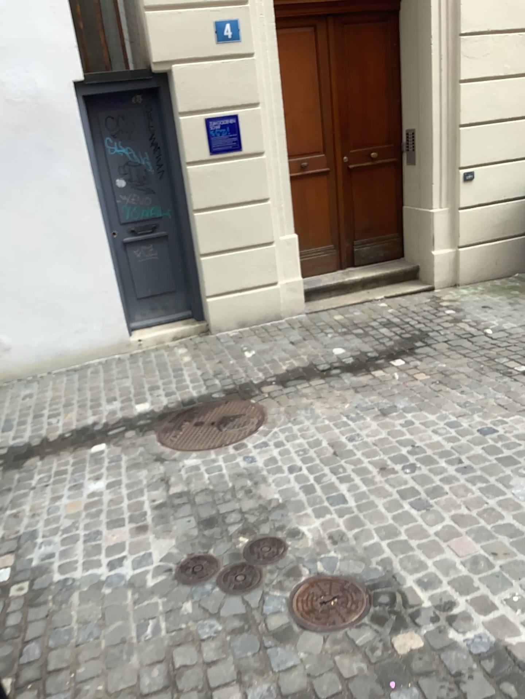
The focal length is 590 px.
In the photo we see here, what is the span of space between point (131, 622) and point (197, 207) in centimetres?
347

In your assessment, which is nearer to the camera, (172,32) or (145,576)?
(145,576)

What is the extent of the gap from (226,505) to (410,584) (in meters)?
0.99

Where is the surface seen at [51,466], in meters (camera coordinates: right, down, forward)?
(-1.25, 0.75, 3.49)

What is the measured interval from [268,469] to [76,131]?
119 inches

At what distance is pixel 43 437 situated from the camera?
3.90m

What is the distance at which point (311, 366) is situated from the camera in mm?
4367

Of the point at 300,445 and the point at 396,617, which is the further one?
the point at 300,445

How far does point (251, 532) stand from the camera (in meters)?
2.59

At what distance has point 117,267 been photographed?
4941 mm

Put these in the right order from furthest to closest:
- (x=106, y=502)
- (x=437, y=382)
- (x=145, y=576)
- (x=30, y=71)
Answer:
(x=30, y=71) > (x=437, y=382) > (x=106, y=502) > (x=145, y=576)

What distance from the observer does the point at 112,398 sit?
4.31m

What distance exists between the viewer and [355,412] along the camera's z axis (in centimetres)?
358

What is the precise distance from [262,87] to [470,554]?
13.2 feet

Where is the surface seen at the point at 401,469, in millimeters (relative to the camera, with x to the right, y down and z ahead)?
(692, 630, 2887)

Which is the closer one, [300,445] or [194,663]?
[194,663]

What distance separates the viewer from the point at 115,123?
472 cm

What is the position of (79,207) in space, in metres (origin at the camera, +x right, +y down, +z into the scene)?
(-1.44, -1.06, 4.63)

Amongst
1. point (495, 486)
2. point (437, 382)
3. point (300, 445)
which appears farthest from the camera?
point (437, 382)

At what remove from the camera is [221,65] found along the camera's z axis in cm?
464

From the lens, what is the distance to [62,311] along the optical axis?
488cm

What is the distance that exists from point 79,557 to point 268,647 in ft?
3.43

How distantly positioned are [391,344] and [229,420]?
1.56 meters
